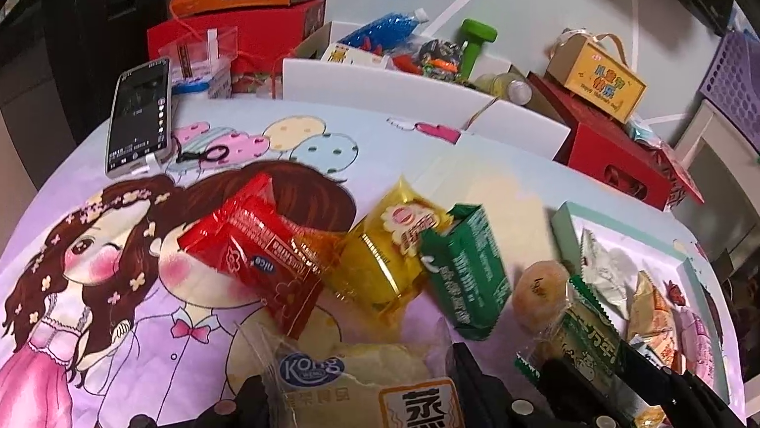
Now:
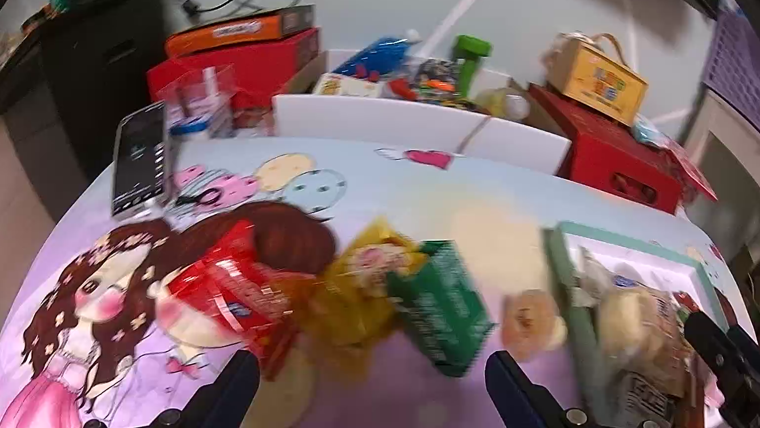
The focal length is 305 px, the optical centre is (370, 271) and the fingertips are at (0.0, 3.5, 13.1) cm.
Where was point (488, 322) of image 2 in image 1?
[508, 289]
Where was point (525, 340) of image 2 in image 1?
[541, 308]
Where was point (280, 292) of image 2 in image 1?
[307, 247]
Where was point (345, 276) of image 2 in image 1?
[379, 232]
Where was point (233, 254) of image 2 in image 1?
[253, 208]
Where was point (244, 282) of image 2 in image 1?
[269, 235]
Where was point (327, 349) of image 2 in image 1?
[353, 308]
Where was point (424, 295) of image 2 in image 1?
[460, 254]
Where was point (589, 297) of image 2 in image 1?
[596, 276]
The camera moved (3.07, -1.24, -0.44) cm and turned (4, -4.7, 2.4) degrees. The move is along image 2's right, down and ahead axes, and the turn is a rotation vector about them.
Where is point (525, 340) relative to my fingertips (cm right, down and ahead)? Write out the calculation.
In image 1: (541, 308)
Lens distortion: too large to triangulate
Estimated depth: about 17.7 cm
Right of the camera: about 10.1 cm
Down from the camera: about 4.5 cm
From the fingertips = (right, down, depth) - fingertips = (10.1, 4.5, 17.7) - (0.0, 3.5, 13.1) = (10.1, 1.0, 4.6) cm
Between the fingers? no
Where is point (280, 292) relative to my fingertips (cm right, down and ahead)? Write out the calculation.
In image 1: (307, 247)
Lens distortion: small
Corrected for the turn = (307, 247) rotated by (-4, 4.7, -2.4) degrees = (332, 271)
Shift in x = 332 - 280 = 52 px
Pixels from centre = 332 - 370 = -38 px
Depth = (focal length * move right - pixels from centre * move ahead) / shift = (305 * 3.07 - (-38) * (-0.44)) / 52 = (936.35 - 16.72) / 52 = 919.63 / 52 = 17.7 cm
Right of the camera: about -5.4 cm
Down from the camera: about 1.3 cm
From the fingertips = (right, down, depth) - fingertips = (-5.4, 1.3, 17.7) - (0.0, 3.5, 13.1) = (-5.4, -2.2, 4.6) cm
Between the fingers? no
